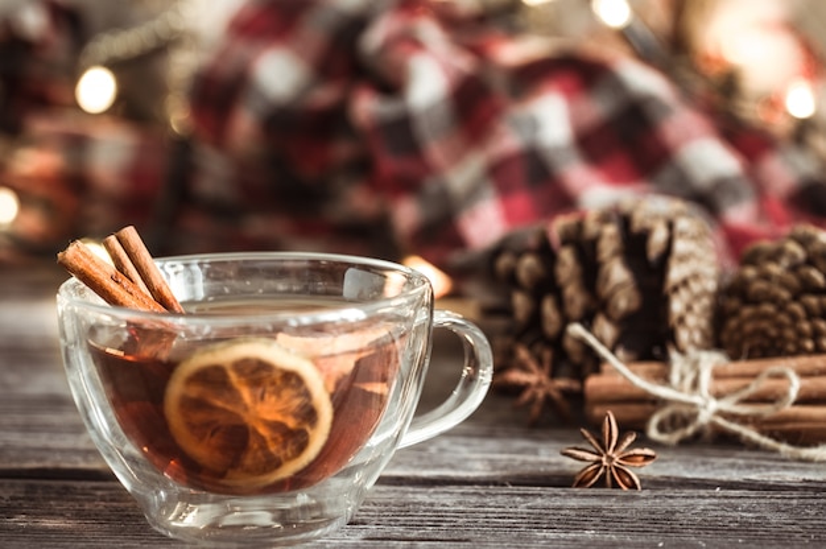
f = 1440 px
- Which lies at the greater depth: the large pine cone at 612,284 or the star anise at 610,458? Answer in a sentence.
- Between the large pine cone at 612,284 and the star anise at 610,458, the object deeper in the scene is the large pine cone.
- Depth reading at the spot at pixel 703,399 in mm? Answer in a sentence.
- The camera sees the spot at pixel 703,399 at a depth of 489 millimeters.
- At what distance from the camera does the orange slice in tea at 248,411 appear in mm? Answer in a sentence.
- In camera coordinates, the orange slice in tea at 248,411 has a depth of 385 millimeters.
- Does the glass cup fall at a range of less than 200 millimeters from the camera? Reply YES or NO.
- NO
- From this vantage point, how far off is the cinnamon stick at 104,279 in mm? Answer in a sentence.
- The cinnamon stick at 104,279 has a depth from the camera of 418 millimeters.
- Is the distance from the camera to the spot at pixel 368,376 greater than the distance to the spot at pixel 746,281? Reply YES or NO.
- NO
